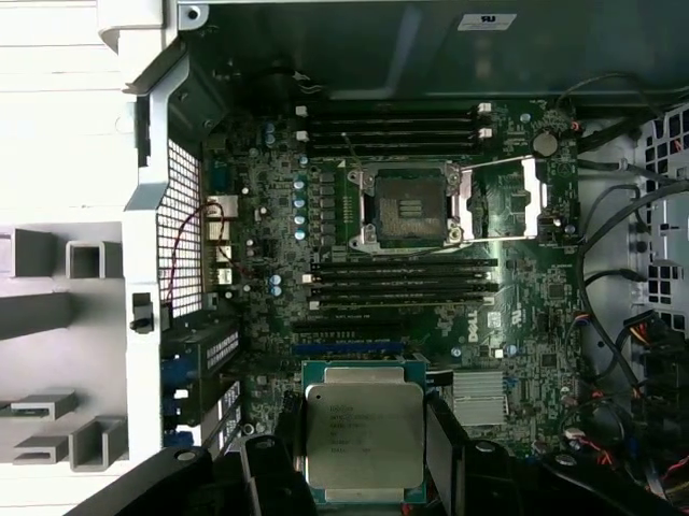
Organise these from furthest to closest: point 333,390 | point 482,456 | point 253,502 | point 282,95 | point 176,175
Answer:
point 282,95, point 176,175, point 333,390, point 482,456, point 253,502

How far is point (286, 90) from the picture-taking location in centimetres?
33.7

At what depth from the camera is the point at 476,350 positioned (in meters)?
0.357

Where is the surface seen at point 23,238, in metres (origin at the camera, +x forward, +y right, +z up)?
(0.335, -0.253, 0.022)

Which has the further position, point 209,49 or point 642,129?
point 642,129

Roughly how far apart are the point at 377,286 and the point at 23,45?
37.5cm

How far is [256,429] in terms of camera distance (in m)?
0.354

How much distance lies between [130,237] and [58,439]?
26.0 centimetres

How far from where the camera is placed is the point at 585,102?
36.8 centimetres

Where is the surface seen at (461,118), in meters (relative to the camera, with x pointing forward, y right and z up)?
(0.356, 0.100, 0.124)

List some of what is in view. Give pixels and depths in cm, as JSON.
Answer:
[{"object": "green motherboard", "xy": [409, 204], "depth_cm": 35.5}, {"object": "green board", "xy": [539, 371], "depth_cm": 35.7}]

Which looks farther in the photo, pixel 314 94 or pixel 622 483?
pixel 314 94

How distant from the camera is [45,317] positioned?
1.110 feet

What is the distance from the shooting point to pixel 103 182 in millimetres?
372

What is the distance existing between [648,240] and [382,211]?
0.766ft

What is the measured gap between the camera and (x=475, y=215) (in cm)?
35.8

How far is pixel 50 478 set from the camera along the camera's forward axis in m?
0.369

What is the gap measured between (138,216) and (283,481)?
0.159 metres
